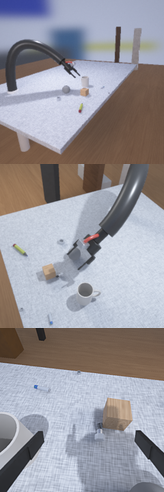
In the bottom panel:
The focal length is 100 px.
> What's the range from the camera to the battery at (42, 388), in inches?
11.3 in.
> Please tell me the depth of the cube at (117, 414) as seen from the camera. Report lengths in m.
0.195 m.
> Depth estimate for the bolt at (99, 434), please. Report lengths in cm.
20.4 cm.
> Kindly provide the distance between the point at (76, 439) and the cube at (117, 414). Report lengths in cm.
9.9 cm.
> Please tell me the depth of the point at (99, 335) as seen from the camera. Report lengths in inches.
83.8 in.
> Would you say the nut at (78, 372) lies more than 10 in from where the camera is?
Yes.
